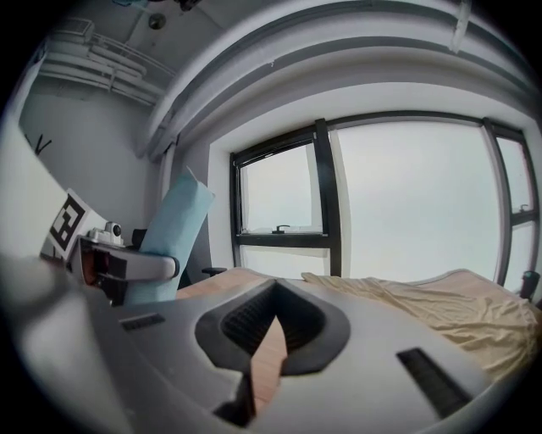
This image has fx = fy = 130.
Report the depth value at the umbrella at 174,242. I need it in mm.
Around 128 mm.
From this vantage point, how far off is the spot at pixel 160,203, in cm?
Around 115.8 cm.
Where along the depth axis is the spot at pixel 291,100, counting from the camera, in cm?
Around 65.6 cm.
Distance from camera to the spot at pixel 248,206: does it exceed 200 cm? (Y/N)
N.
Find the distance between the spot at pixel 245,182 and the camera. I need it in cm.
Around 127.5 cm.
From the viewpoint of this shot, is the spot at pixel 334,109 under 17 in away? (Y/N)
N.
